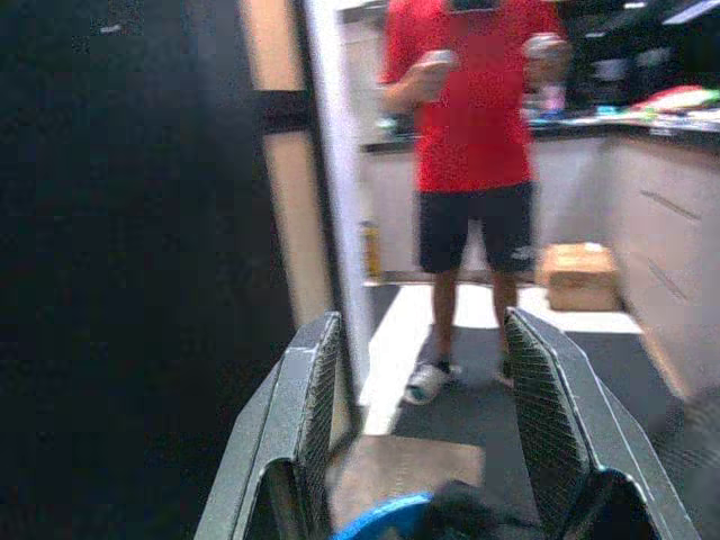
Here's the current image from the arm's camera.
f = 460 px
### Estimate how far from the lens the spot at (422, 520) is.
548 mm

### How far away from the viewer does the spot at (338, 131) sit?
1283 mm

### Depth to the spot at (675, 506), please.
62 mm

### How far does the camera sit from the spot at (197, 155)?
368 mm

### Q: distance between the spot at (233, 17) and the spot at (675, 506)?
474 mm

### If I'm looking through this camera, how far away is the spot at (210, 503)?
65 mm

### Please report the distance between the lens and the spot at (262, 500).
67 mm

